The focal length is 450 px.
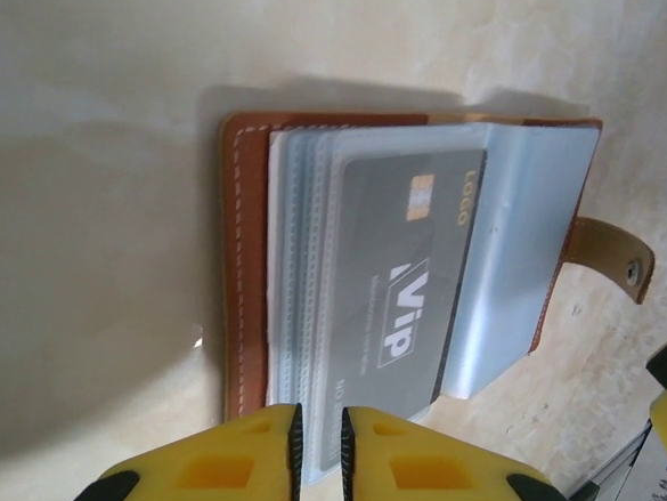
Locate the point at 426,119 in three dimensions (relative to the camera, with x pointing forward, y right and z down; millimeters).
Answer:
(119, 24, -34)

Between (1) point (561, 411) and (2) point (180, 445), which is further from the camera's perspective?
(1) point (561, 411)

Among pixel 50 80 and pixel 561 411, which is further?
pixel 561 411

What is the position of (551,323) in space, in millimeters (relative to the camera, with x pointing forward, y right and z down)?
(238, 115, 38)

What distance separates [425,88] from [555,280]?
0.123 meters

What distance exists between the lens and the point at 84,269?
7.8cm

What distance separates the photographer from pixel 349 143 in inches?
3.63

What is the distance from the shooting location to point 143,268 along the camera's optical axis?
0.280 ft

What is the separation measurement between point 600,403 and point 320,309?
0.376m

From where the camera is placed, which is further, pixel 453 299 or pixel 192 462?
pixel 453 299

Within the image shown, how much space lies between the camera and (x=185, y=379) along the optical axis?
0.100 metres

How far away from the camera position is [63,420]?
8.4 centimetres

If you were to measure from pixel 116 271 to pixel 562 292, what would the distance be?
220mm

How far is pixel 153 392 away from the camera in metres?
0.095

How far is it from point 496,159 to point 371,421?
0.289 ft

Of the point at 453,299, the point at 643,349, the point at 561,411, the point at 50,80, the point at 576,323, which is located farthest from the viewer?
the point at 643,349

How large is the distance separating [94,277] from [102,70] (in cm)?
3.6

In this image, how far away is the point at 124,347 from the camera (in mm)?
88

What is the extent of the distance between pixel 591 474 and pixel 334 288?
498 mm

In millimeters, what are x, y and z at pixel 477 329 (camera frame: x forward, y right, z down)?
(154, 49, 27)

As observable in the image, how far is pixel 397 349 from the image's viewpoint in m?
0.128

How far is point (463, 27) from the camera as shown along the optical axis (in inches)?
4.74

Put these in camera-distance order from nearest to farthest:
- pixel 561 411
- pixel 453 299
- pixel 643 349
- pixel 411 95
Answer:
1. pixel 411 95
2. pixel 453 299
3. pixel 561 411
4. pixel 643 349
